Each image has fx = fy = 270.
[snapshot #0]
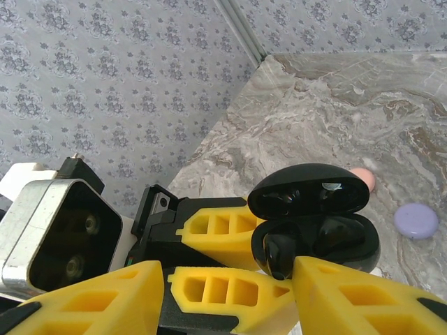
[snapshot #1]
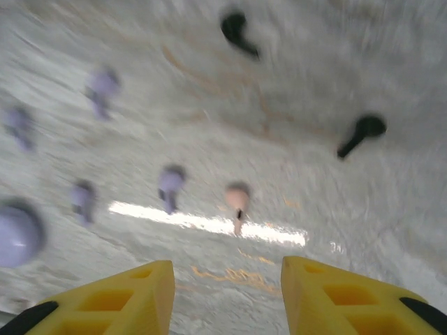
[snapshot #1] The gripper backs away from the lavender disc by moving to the right.
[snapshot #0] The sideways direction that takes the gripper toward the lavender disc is right.
